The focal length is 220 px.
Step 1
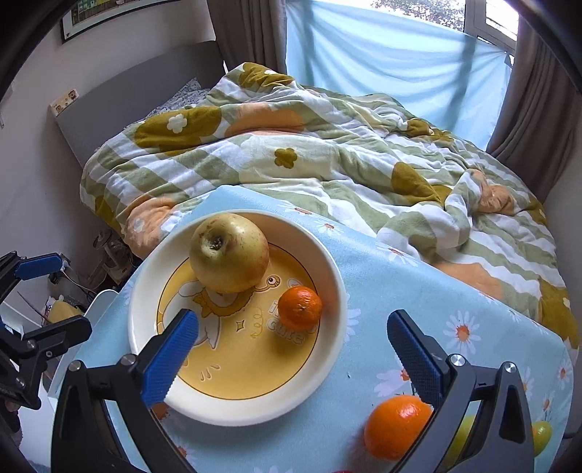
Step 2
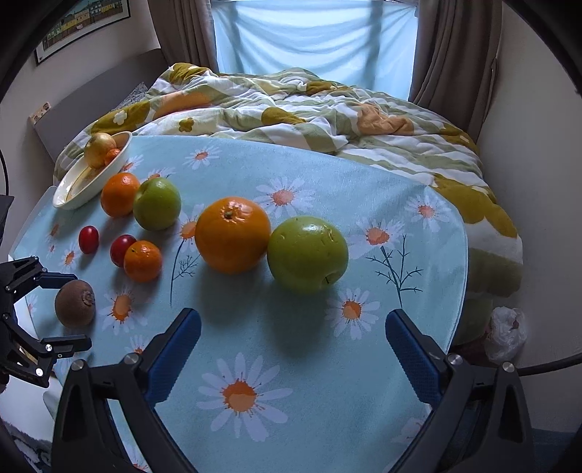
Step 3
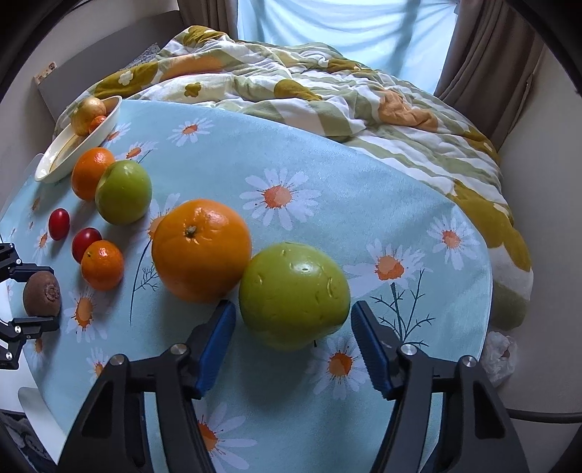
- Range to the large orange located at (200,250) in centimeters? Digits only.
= 9.8
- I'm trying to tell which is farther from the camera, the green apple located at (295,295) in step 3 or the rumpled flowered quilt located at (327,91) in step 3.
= rumpled flowered quilt
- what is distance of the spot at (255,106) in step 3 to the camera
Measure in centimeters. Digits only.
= 40.0
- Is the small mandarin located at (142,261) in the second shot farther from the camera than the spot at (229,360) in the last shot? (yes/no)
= yes
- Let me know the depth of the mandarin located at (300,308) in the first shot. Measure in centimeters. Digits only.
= 16.7
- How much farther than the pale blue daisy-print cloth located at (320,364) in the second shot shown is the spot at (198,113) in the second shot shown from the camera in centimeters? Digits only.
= 53.3
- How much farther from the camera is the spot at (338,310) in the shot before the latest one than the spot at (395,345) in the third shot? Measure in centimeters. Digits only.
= 8.1
